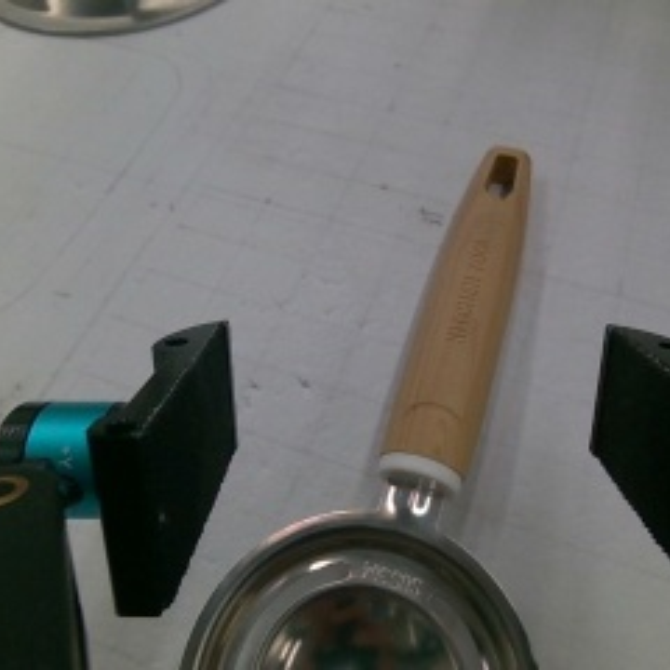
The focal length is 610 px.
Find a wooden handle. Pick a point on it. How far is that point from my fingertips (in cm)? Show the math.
Where the fingertips would meet: at (409, 375), depth ≈ 11.4 cm
Wooden handle: at (436, 411), depth ≈ 14.5 cm
Forward = object depth - fingertip depth = 14.5 - 11.4 = 3.1 cm
Right of the fingertips ≈ 0.9 cm
Down from the fingertips ≈ 1.1 cm
Straight-line distance = sqrt(forward^2 + right^2 + down^2) = sqrt(3.1^2 + 0.9^2 + 1.1^2) = 3.4 cm
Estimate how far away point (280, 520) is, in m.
0.151
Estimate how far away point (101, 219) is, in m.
0.206
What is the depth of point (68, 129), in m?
0.231
